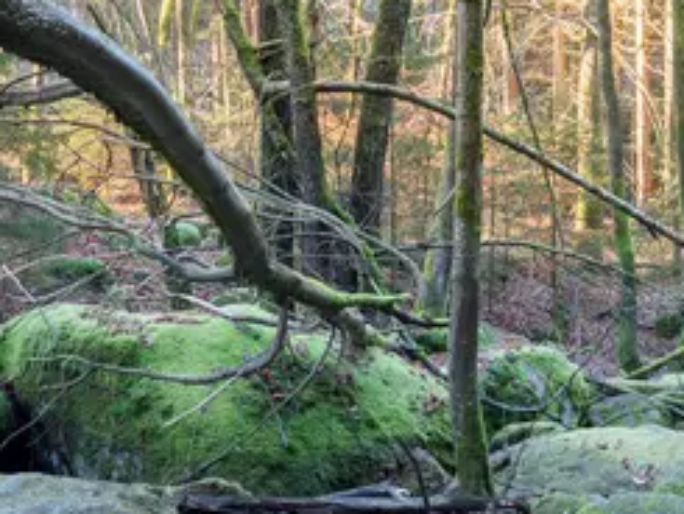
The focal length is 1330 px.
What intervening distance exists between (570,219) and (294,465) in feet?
43.2

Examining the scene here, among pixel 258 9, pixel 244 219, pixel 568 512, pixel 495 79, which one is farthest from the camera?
pixel 495 79

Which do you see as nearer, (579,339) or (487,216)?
(579,339)

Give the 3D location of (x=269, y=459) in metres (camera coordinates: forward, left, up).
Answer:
(6.43, 0.35, -0.98)

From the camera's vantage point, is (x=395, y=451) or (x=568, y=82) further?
(x=568, y=82)

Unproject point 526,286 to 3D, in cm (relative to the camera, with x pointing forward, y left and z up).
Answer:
(1516, -211, -34)

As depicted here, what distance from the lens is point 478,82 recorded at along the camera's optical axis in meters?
5.18

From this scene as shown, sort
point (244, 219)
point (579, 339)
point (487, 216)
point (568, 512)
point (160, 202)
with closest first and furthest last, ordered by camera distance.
point (244, 219)
point (568, 512)
point (160, 202)
point (579, 339)
point (487, 216)

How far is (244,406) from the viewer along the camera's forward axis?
21.8 ft

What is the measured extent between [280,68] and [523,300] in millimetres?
7397

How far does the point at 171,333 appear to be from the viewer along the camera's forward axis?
6974mm

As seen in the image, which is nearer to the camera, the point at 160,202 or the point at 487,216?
the point at 160,202

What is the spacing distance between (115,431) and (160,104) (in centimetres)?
406

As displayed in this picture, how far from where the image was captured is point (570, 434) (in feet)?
22.7

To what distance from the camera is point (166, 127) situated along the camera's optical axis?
3.06 m

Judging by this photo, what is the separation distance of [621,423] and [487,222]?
760 centimetres

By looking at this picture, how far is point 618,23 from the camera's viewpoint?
23512 mm

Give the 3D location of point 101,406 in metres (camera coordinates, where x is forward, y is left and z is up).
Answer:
(6.85, 1.23, -0.76)

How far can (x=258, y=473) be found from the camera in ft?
21.0

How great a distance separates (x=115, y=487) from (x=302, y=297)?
1359mm

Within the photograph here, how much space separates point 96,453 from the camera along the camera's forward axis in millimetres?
6861

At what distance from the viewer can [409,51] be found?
1309 cm

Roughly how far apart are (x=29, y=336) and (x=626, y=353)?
577 centimetres
